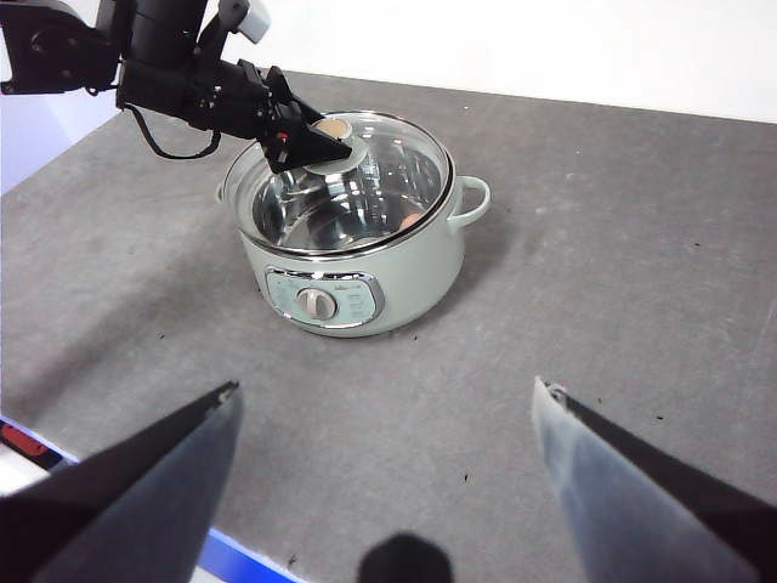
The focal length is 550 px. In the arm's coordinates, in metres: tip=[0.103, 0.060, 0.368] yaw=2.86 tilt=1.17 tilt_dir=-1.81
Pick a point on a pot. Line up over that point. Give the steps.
Pot: at (364, 284)
Going straight down, the gripper lands: below the image
Gap right in the image ≈ -0.055 m
Gap up in the image ≈ 0.297 m
Image right, in the arm's axes = (cos(yaw), sin(yaw)) = (cos(2.86), sin(2.86)) = (-0.961, 0.278)
Image up, in the arm's axes = (-sin(yaw), cos(yaw)) = (-0.278, -0.961)
Move = gap right × image right + gap up × image up = -0.055 × (-0.961, 0.278) + 0.297 × (-0.278, -0.961) = (-0.030, -0.301) m
Goal = tip + move = (0.103, 0.060) + (-0.030, -0.301) = (0.073, -0.241) m
Distance to move = √((-0.030)² + (-0.301)²) = 0.302 m
Already lined up (within 0.02 m)? 0.302 ≥ 0.02, so no
